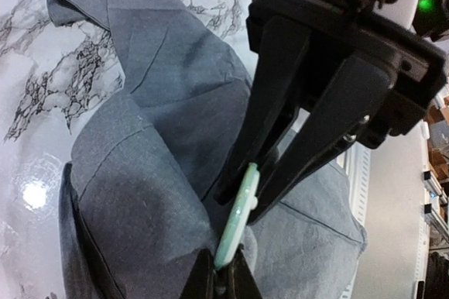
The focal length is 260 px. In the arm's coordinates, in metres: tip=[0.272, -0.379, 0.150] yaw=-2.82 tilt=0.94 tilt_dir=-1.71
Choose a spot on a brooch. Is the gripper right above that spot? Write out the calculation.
Brooch: pixel (237, 213)
Going straight down, the gripper lands at: (136, 236)
Gap right in the image ~ -0.001 m
Gap up in the image ~ 0.018 m
Image right, in the arm's axes = (cos(yaw), sin(yaw)) = (cos(-2.82), sin(-2.82)) = (-0.949, -0.316)
Image up, in the arm's axes = (-sin(yaw), cos(yaw)) = (0.316, -0.949)
Move = gap right * image right + gap up * image up = -0.001 * (-0.949, -0.316) + 0.018 * (0.316, -0.949) = (0.007, -0.017) m
New position = tip + move = (0.272, -0.379) + (0.007, -0.017) = (0.279, -0.396) m
Distance to move = sqrt(0.007**2 + (-0.017)**2) = 0.018 m
Lined up (within 0.02 m)? 0.018 < 0.02, so yes
